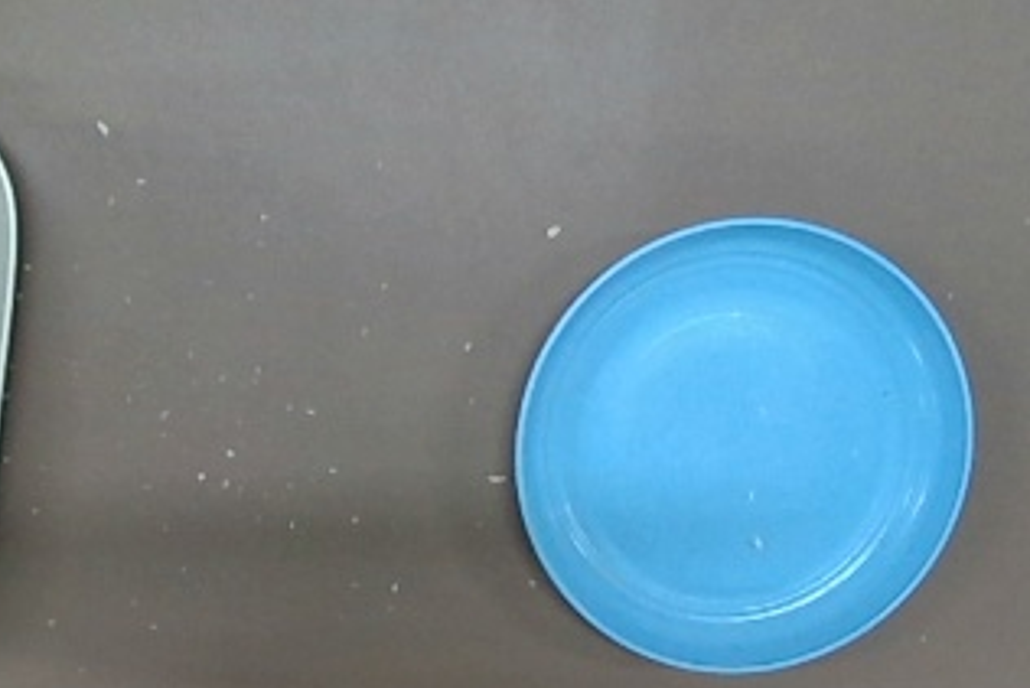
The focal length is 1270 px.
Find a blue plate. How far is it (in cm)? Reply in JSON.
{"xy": [748, 418], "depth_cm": 56.0}
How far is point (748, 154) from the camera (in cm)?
54.0
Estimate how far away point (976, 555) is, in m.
0.581
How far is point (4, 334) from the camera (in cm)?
53.7
